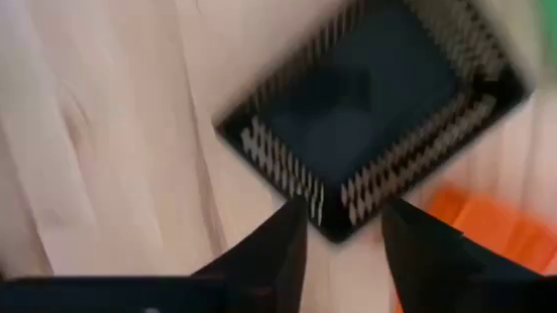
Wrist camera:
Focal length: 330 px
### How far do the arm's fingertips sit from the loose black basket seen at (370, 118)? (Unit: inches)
It measures 5.6 in.

